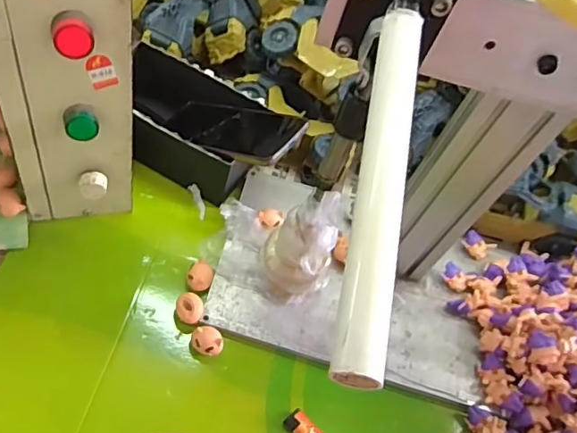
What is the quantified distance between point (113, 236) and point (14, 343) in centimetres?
14.7

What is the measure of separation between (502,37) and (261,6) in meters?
0.363

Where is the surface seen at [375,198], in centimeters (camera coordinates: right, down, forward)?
(3.6, -0.7, 24.0)

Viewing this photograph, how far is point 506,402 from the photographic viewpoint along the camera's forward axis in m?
0.500

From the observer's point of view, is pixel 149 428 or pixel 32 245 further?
pixel 32 245

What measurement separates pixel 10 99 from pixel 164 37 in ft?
0.878

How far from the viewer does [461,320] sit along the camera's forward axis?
0.554 m

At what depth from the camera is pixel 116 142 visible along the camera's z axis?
0.456 metres

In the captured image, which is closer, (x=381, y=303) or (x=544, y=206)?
(x=381, y=303)

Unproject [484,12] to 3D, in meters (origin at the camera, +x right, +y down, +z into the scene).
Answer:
(0.107, -0.113, 0.337)

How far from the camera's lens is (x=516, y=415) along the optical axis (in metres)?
0.498

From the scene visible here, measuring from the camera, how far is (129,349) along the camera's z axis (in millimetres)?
455

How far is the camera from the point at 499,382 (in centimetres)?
50.8

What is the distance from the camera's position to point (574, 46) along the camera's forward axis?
0.347m

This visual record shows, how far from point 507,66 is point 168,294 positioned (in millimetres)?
331

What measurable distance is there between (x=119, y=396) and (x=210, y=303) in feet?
0.406

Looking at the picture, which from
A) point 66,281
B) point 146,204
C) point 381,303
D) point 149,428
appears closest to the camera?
point 381,303

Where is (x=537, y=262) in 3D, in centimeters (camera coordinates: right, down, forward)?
(25.2, 5.2, 59.3)

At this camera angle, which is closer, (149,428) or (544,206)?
(149,428)

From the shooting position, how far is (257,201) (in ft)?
1.911

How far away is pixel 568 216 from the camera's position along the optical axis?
59.0 centimetres

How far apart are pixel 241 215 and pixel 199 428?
216 mm

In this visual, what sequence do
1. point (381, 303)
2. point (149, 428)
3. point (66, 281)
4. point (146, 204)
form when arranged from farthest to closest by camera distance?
point (146, 204), point (66, 281), point (149, 428), point (381, 303)
